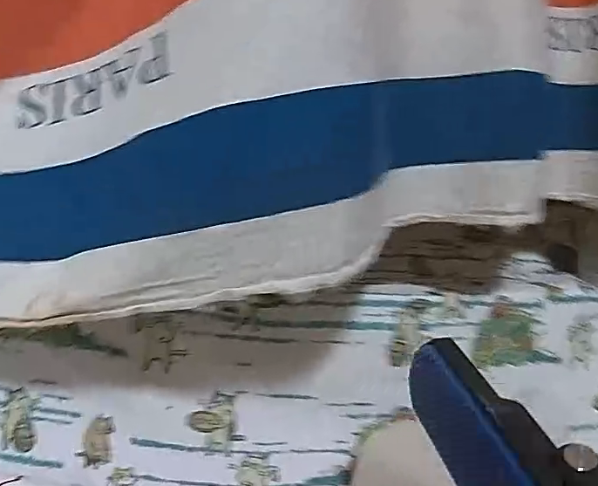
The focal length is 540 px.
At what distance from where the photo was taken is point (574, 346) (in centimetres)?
47.2

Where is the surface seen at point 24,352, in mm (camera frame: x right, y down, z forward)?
(-205, 89, 367)

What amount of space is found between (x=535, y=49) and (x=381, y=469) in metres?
0.320

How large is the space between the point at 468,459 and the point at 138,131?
0.882 feet

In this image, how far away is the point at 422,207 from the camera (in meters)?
0.399

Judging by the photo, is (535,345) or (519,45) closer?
(519,45)

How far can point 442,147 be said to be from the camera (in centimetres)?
38.9

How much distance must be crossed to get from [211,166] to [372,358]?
0.223 meters

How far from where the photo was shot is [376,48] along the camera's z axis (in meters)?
0.322

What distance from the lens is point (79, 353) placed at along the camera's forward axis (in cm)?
37.7

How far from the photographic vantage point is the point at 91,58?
33.5 centimetres

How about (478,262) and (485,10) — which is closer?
(485,10)

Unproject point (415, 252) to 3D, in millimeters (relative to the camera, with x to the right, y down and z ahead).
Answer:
(119, 11, 540)

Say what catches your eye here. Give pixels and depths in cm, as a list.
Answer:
- striped cloth (96, 20): 33.6 cm

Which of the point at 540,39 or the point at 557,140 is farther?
the point at 557,140

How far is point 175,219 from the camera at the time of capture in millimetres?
289

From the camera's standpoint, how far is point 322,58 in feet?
0.970

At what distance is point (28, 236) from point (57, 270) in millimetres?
34
